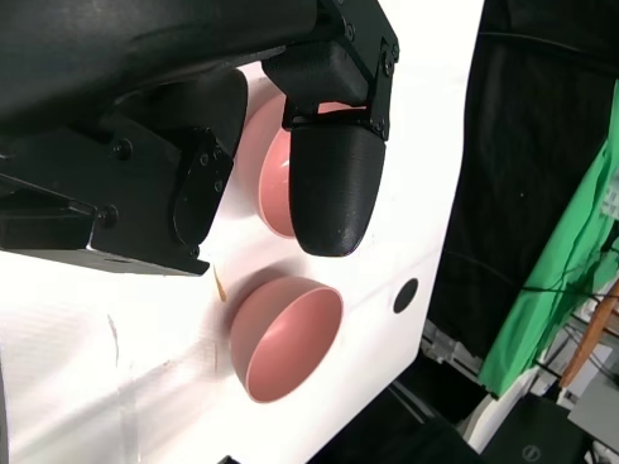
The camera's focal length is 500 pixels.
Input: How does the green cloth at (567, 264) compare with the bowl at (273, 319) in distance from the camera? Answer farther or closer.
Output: farther
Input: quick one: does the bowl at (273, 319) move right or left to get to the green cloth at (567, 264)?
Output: right
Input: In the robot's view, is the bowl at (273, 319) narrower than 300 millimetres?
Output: yes
